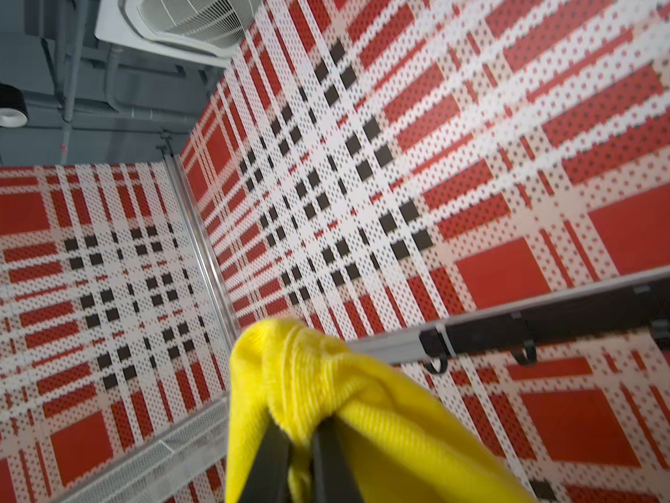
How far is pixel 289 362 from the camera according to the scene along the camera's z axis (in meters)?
0.086

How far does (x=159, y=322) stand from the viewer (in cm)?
58.2

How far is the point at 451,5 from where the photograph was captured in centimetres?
29.8

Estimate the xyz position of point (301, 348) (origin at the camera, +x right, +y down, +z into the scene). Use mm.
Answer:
(-10, 26, 90)

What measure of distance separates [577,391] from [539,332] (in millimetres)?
85

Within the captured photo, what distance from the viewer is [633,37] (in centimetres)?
23.8

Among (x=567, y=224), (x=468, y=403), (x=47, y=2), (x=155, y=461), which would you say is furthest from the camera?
(x=47, y=2)

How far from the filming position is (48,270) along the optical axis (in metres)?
0.486

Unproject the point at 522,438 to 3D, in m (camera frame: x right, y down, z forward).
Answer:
(0.198, 0.188, 0.361)

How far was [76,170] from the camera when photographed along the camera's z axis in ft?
1.832

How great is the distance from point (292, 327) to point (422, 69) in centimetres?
31.9

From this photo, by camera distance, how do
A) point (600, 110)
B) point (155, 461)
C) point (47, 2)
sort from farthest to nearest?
point (47, 2) → point (155, 461) → point (600, 110)

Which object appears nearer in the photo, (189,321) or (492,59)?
(492,59)

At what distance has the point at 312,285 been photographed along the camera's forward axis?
49.5 cm

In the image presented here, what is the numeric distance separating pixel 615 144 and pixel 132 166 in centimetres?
76.3

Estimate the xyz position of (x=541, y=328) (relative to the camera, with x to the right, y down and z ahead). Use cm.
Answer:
(17.1, 6.0, 28.3)

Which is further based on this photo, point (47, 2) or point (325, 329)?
point (47, 2)

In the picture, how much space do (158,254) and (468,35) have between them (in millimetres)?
620

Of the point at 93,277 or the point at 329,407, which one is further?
the point at 93,277

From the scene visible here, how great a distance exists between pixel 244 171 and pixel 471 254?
0.393 m

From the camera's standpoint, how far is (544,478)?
358mm

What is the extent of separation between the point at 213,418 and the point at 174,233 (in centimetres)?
36.4

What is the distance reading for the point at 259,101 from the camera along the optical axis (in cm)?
48.5
